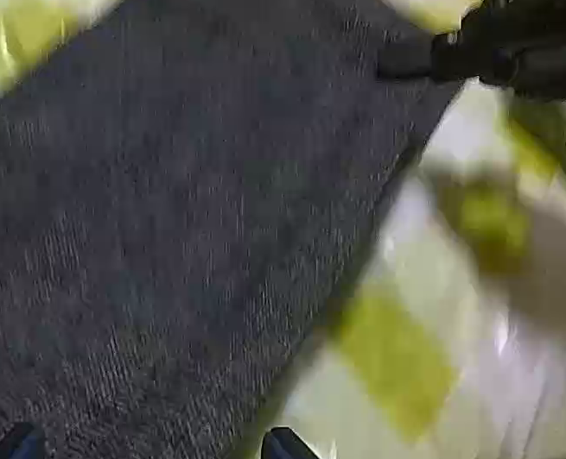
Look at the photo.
The spot at column 222, row 283 or the spot at column 81, row 443: which one is nearer the camera?
[1] the spot at column 81, row 443
[2] the spot at column 222, row 283
Answer: 1
Quick one: depth of the spot at column 320, row 292?
[1] 23 centimeters
[2] 43 centimeters
Answer: 1
How far is it from the spot at column 320, row 292 over to the spot at column 257, row 383?
[1] 2 centimeters
[2] 3 centimeters
[3] 5 centimeters
Answer: 3
The spot at column 257, row 383 closer than the spot at column 293, row 246?
[1] No
[2] Yes
Answer: 2
